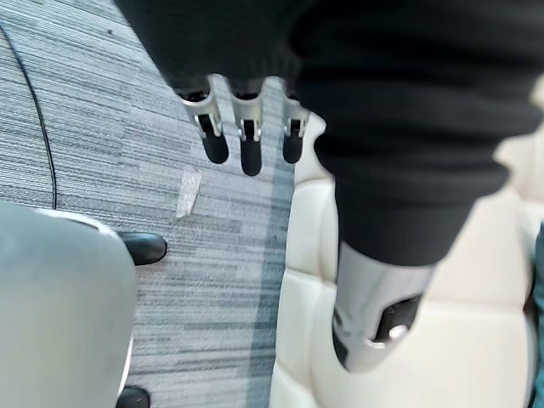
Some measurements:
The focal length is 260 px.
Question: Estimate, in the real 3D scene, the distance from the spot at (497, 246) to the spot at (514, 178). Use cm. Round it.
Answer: 12 centimetres

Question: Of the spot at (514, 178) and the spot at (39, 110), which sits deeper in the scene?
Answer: the spot at (39, 110)

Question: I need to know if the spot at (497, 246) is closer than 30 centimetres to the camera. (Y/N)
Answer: N

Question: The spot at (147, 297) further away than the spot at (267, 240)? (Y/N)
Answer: N

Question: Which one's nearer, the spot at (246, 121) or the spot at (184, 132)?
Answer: the spot at (246, 121)

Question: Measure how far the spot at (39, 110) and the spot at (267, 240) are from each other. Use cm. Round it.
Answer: 54 centimetres

